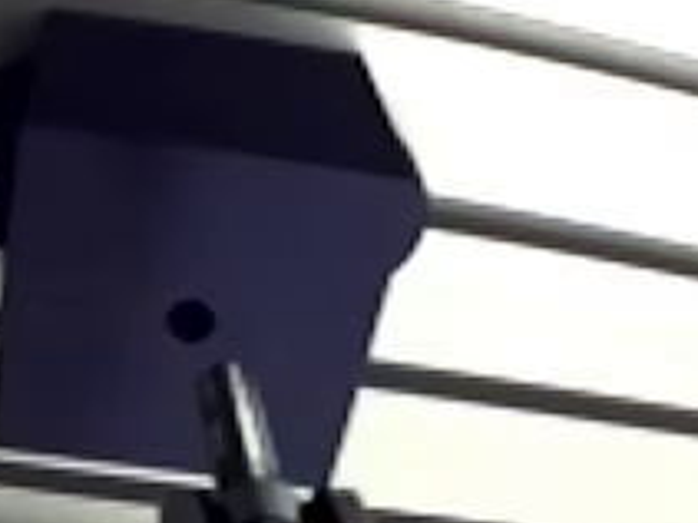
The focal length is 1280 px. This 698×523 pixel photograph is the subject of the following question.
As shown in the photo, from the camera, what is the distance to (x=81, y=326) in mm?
244

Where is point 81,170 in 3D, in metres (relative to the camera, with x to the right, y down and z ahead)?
(-0.048, -0.017, 0.228)

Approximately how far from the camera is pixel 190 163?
0.231 metres

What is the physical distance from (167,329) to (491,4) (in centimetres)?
11.4

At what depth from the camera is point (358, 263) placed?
0.805 ft

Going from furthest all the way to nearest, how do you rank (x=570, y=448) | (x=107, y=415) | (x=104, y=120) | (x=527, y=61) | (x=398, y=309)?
1. (x=570, y=448)
2. (x=398, y=309)
3. (x=527, y=61)
4. (x=107, y=415)
5. (x=104, y=120)

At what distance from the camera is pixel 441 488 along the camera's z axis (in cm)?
36.6

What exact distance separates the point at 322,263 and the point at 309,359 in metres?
0.022

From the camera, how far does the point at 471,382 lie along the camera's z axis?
355 millimetres

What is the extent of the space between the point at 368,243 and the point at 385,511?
15.1 cm

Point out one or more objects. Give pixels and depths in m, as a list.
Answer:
- slotted table (696, 150): 0.323 m
- dark blue block (190, 253): 0.240 m

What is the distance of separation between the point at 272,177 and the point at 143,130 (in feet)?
0.082

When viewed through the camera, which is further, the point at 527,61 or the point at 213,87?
the point at 527,61

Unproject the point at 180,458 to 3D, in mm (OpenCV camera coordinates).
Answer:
(-35, 41, 261)

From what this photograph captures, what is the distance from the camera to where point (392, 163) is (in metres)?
0.243

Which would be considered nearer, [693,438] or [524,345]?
[524,345]

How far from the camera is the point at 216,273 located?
0.243m

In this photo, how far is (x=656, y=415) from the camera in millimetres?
369
